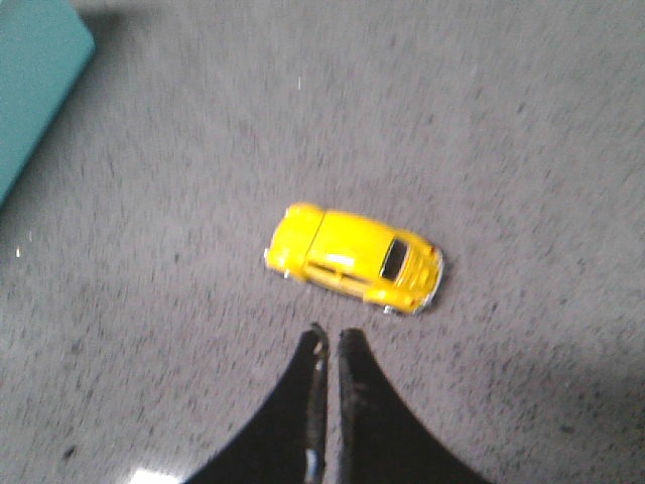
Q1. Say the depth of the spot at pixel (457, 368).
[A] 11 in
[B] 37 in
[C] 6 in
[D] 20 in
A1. A

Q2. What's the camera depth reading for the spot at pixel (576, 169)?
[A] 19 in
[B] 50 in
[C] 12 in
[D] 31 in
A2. C

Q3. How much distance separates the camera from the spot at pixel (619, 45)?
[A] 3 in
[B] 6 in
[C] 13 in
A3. C

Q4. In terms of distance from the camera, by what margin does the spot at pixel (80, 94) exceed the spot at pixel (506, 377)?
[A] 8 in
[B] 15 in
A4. A

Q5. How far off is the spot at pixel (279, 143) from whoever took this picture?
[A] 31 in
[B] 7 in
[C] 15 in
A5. C

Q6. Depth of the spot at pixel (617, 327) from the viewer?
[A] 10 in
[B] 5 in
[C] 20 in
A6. A

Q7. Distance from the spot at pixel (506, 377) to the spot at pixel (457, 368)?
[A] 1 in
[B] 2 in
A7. A

